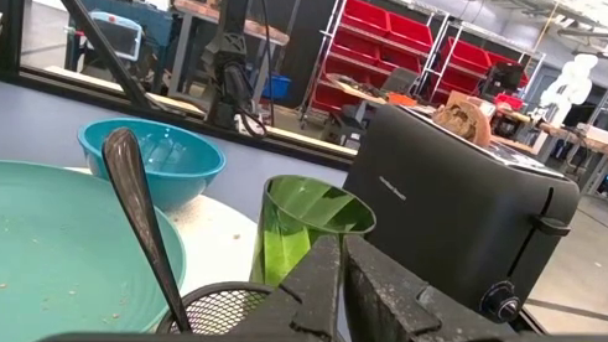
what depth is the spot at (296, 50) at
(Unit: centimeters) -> The spot at (296, 50) sits about 438.5 cm away.
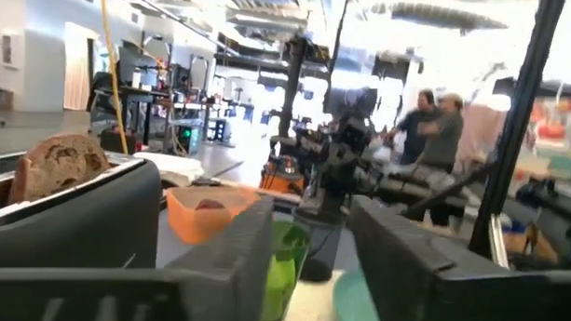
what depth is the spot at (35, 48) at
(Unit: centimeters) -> The spot at (35, 48) sits about 492.6 cm away.
